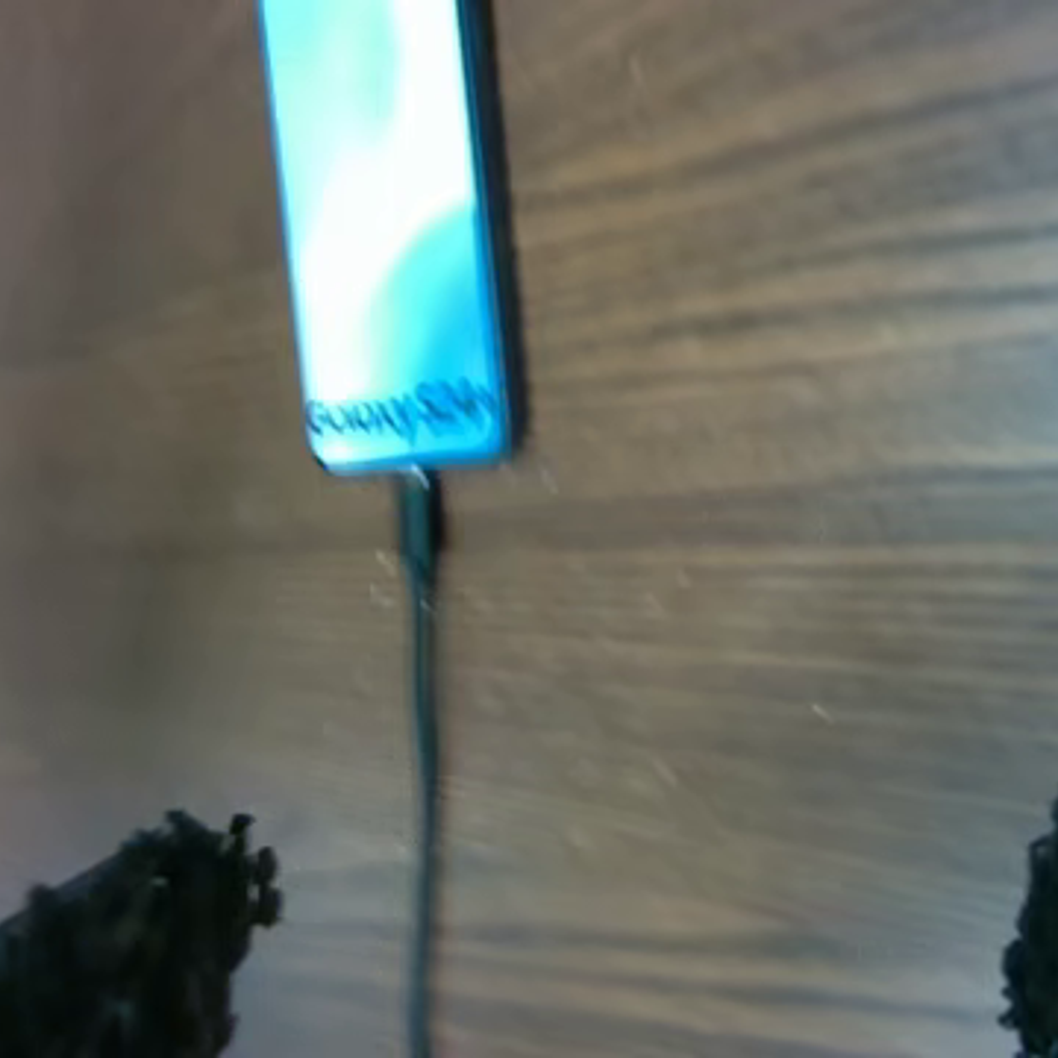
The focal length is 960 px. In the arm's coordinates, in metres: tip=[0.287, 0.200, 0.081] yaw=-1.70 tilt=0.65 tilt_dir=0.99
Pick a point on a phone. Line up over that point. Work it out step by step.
Phone: pixel (380, 69)
Where the gripper would land: (939, 654)
Error right in the picture ≈ -0.135 m
Error up in the picture ≈ 0.119 m
Picture right, in the arm's axes = (cos(yaw), sin(yaw)) = (cos(-1.70), sin(-1.70)) = (-0.129, -0.992)
Picture up, in the arm's axes = (-sin(yaw), cos(yaw)) = (0.992, -0.129)
Move = error right × picture right + error up × picture up = -0.135 × (-0.129, -0.992) + 0.119 × (0.992, -0.129) = (0.135, 0.119) m
Goal = tip + move = (0.287, 0.200) + (0.135, 0.119) = (0.422, 0.319) m
Length of the move = √(0.135² + 0.119²) = 0.180 m
Already lined up (within 0.02 m)? 0.180 ≥ 0.02, so no
